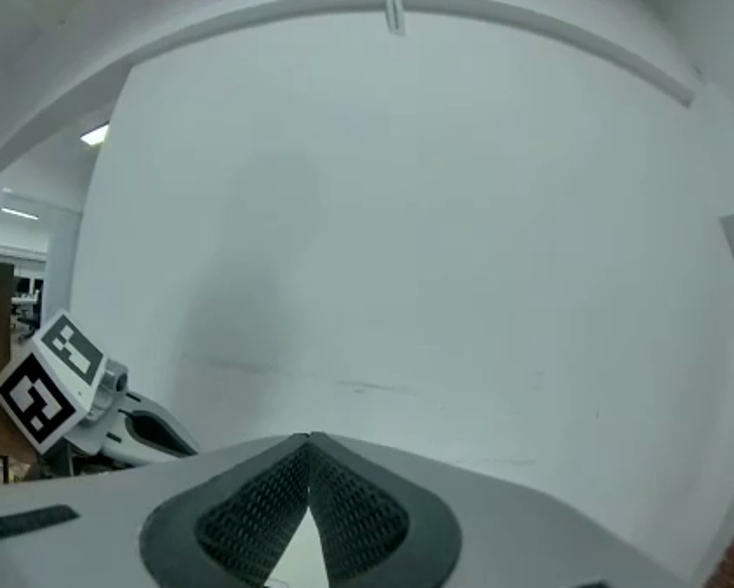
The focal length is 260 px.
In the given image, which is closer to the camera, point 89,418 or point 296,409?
point 89,418

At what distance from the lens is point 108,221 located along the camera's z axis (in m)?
0.56

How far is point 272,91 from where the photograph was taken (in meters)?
0.58

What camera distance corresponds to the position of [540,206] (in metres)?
0.55

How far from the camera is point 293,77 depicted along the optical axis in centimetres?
58.5

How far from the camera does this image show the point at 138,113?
588 mm

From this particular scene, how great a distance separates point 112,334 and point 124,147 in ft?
2.09

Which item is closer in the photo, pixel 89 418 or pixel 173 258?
pixel 89 418

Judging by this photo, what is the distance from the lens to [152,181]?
22.29 inches

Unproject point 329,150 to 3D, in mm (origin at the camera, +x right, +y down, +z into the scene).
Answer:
(-76, -335, 566)

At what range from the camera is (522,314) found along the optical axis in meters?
0.54

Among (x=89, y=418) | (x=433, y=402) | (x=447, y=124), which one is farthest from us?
(x=447, y=124)

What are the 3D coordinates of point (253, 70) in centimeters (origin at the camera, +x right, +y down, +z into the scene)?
(-29.9, -66.7, 59.0)

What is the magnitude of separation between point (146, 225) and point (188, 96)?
0.44 metres

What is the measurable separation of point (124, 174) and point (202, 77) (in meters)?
0.41

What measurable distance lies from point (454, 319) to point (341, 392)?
27.5cm

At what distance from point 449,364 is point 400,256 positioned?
240mm

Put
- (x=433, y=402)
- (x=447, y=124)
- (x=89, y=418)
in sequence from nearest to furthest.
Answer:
(x=89, y=418) < (x=433, y=402) < (x=447, y=124)

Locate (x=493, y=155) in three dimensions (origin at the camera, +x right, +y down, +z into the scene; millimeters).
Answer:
(300, -315, 564)

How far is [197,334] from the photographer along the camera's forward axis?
1.757 feet

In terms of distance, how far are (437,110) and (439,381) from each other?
24.35 inches

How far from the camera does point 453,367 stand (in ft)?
1.73
